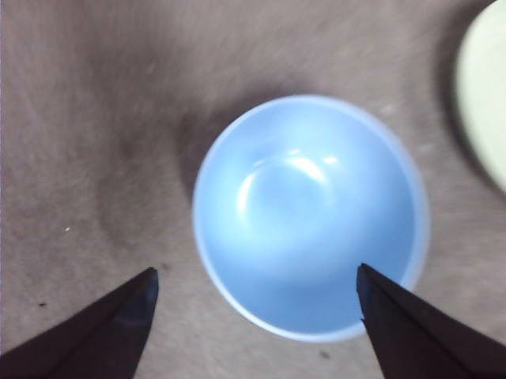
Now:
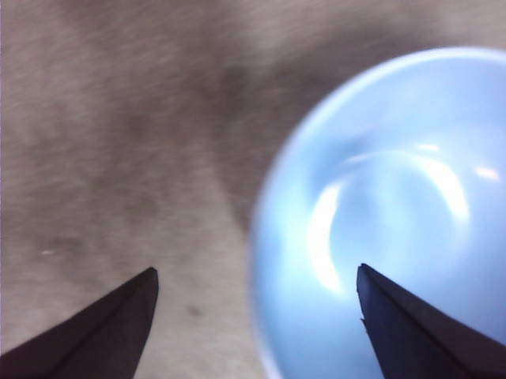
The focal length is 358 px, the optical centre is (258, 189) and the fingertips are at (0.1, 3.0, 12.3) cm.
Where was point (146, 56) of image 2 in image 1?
[133, 108]
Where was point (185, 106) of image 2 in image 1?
[157, 136]
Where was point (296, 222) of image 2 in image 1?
[227, 201]
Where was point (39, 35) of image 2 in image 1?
[68, 96]
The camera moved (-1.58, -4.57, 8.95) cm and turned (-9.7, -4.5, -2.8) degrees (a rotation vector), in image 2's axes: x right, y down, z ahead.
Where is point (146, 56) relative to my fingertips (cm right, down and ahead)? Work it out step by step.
Same point in image 1: (133, 108)
Lens distortion: small
Without the rotation = (133, 108) rotated by (9.7, 4.5, 2.8) degrees = (164, 38)
Shift in x = 164 - 146 = 18 px
Pixels from centre = 164 - 258 = -94 px
Depth = (focal length * move right - pixels from centre * move ahead) / shift = (358 * (-1.58) - (-94) * 8.95) / 18 = (-565.64 - (-841.3)) / 18 = 275.66 / 18 = 15.3 cm
Right of the camera = (x - centre x) * depth / focal length = (146 - 258) * 15.3 / 358 = -4.8 cm
Down from the camera = (y - centre y) * depth / focal length = (56 - 189) * 15.3 / 358 = -5.7 cm
Offset = (right, down, depth) - fingertips = (-4.8, -5.7, 15.3) - (0.1, 3.0, 12.3) = (-4.9, -8.7, 3.0) cm
Between the fingers? no
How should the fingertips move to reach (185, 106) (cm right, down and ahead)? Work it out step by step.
Same point in image 1: (157, 136)
Lens distortion: small
Without the rotation = (157, 136) rotated by (9.7, 4.5, 2.8) degrees = (188, 69)
Shift in y = 69 - 106 = -37 px
Pixels from centre = 69 - 189 = -120 px
Depth = (focal length * move down - pixels from centre * move ahead) / shift = (358 * (-4.57) - (-120) * 8.95) / (-37) = (-1636.06 - (-1074)) / (-37) = -562.06 / (-37) = 15.2 cm
Right of the camera = (x - centre x) * depth / focal length = (185 - 258) * 15.2 / 358 = -3.1 cm
Down from the camera = (y - centre y) * depth / focal length = (106 - 189) * 15.2 / 358 = -3.5 cm
Offset = (right, down, depth) - fingertips = (-3.1, -3.5, 15.2) - (0.1, 3.0, 12.3) = (-3.2, -6.5, 2.9) cm
Between the fingers? no
